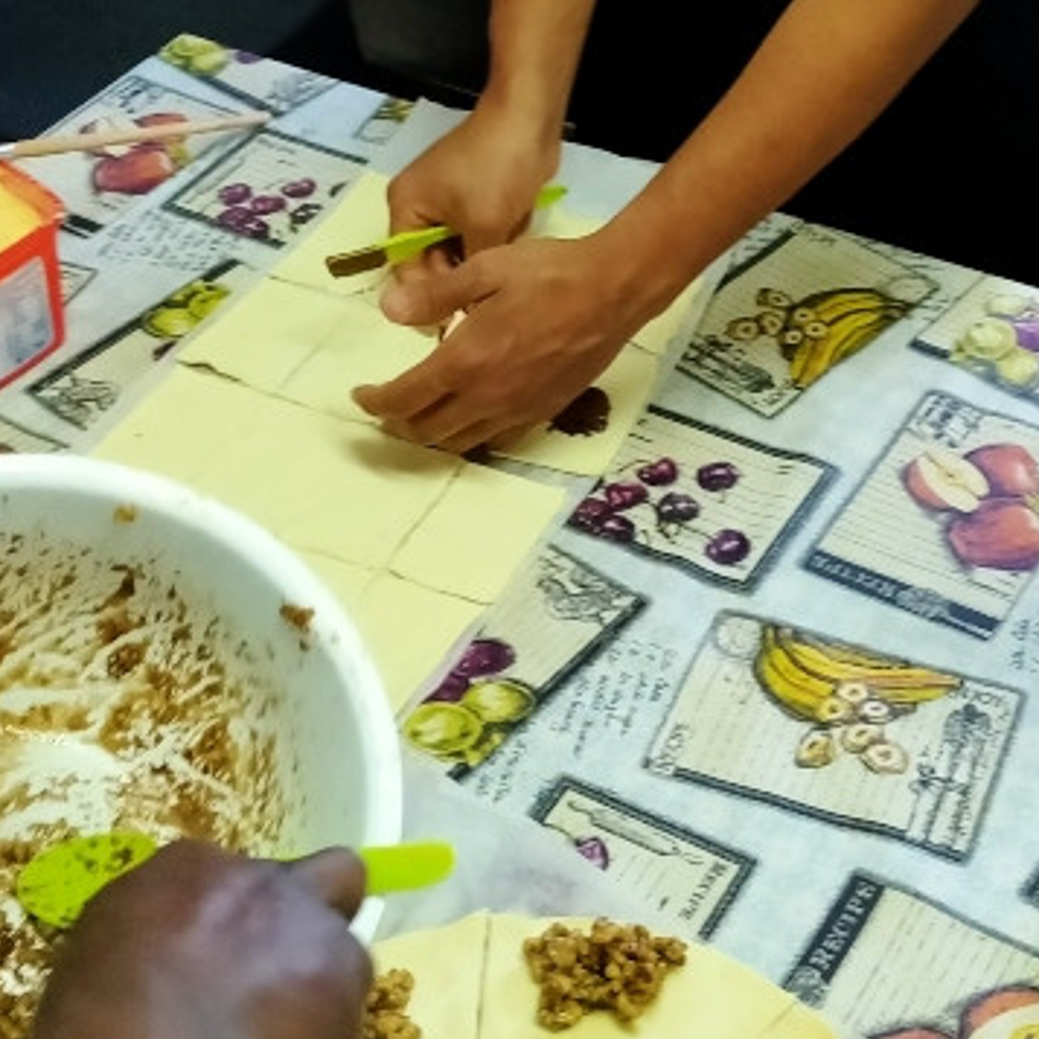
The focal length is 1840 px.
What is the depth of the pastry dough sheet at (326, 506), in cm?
91.9
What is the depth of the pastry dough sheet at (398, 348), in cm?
100.4
